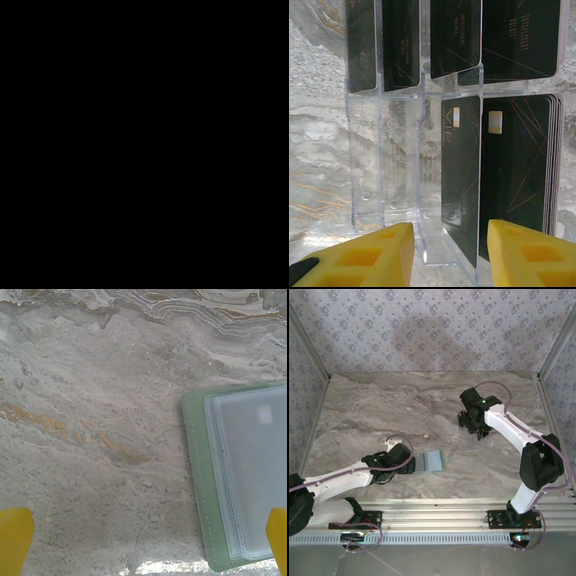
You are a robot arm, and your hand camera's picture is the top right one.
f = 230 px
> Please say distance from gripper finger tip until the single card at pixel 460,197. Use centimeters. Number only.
3.6
